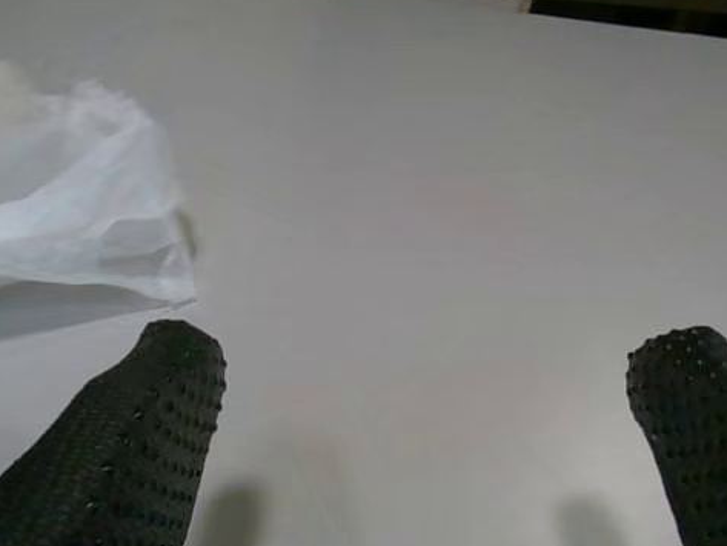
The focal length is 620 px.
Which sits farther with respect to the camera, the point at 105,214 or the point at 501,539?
the point at 105,214

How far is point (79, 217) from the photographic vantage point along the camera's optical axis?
0.17 m

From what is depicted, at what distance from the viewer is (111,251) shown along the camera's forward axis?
7.05 inches

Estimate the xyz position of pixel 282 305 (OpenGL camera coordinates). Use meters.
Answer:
(-0.023, -0.010, -0.183)

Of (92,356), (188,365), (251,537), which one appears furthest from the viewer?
(92,356)

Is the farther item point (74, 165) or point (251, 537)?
point (74, 165)

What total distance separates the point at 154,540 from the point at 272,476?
2.56 inches

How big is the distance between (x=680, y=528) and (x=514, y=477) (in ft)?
0.19

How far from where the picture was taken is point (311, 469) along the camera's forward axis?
13.7cm

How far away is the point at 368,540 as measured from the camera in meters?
0.12

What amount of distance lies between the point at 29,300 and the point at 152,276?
0.03 m

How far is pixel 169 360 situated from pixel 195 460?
0.01 m

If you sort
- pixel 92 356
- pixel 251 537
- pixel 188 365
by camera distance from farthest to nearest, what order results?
pixel 92 356 > pixel 251 537 > pixel 188 365

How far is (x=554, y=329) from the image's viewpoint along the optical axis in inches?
7.32

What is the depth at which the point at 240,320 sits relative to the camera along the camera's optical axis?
0.17 meters

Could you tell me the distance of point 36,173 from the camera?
0.622 feet

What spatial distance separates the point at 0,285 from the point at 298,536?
114mm

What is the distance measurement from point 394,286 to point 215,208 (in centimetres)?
7.4

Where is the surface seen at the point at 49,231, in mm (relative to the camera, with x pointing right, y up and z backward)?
(-83, 11, -170)

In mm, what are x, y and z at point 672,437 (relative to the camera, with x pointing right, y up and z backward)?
(44, -24, -86)

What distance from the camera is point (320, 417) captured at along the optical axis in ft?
0.49

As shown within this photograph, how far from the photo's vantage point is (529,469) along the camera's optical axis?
0.14 m

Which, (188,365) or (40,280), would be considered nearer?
(188,365)
